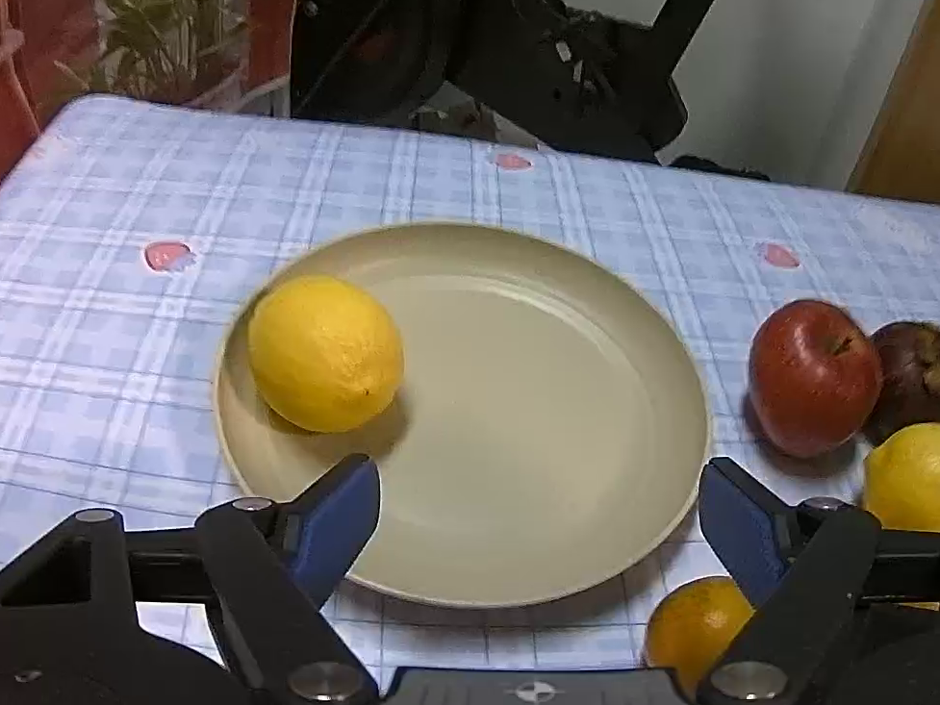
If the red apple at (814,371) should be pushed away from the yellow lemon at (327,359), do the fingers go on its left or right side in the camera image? Left.
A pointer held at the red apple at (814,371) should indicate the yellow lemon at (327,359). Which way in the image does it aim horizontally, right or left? Left.
